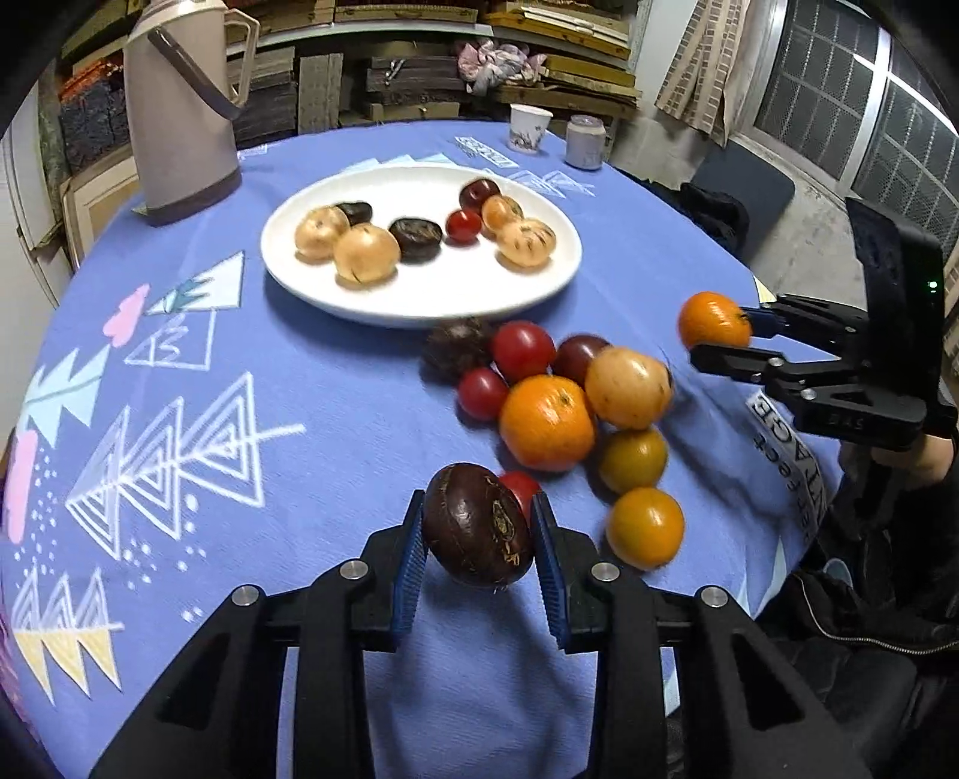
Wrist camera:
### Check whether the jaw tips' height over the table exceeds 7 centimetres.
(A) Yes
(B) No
(B)

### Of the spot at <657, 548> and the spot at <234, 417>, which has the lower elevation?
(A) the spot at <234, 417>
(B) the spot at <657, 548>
(A)

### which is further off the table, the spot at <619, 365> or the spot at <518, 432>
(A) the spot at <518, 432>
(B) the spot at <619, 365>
(B)

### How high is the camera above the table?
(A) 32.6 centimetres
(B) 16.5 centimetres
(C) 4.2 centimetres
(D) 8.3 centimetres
(B)

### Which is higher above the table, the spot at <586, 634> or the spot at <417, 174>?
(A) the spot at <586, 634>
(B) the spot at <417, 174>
(A)

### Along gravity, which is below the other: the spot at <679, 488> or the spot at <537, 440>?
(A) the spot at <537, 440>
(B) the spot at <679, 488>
(B)

